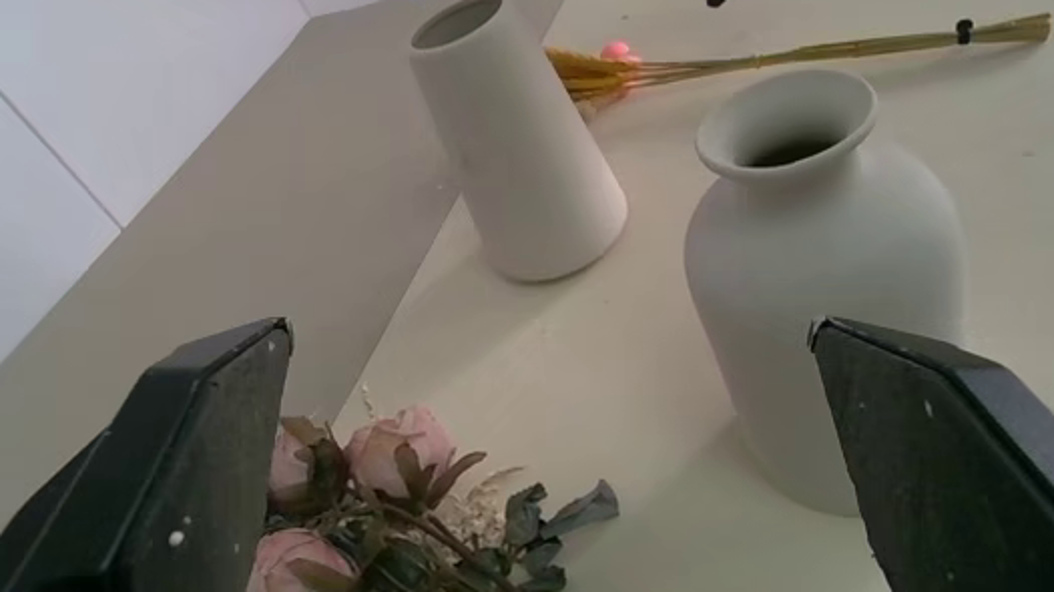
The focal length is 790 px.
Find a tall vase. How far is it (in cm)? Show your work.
Pixel: (820, 221)
Opposite edges: (707, 336), (962, 240)
Apparent size = sqrt((962 - 707)^2 + (336 - 240)^2) = 272 px
True size: about 7.3 cm
Distance = focal length * true size / apparent size = 790 * 7.3 / 272 = 21.2 cm
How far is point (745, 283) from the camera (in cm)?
21.5
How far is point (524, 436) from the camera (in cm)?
34.9
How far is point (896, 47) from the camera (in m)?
0.41
